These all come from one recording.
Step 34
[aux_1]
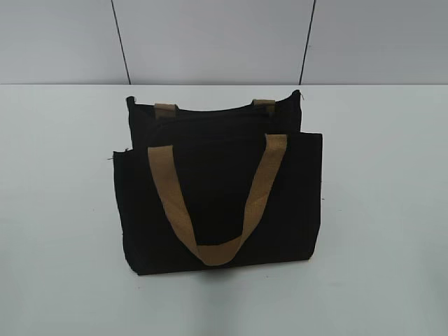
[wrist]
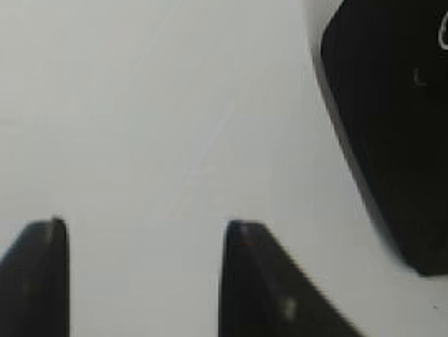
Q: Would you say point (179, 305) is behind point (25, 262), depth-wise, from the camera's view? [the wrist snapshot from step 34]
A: Yes
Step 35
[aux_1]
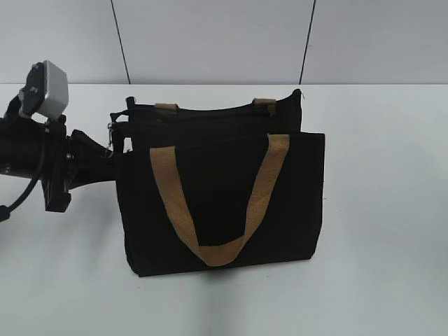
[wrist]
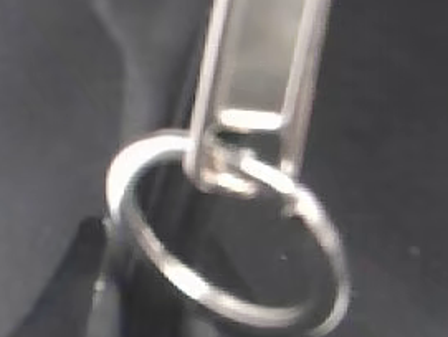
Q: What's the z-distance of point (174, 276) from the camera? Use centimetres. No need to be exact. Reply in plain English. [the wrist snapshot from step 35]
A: From the lens, point (174, 276) is about 10 cm away.
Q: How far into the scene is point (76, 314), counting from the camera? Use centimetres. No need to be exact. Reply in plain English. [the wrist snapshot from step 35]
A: The range from the camera to point (76, 314) is 9 cm.
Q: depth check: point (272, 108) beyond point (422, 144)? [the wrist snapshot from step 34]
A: Yes
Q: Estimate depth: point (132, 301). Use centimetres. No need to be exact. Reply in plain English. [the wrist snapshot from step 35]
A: The z-distance from the camera to point (132, 301) is 10 cm.
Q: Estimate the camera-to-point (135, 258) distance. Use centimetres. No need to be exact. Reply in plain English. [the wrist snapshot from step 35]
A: The camera is separated from point (135, 258) by 10 cm.
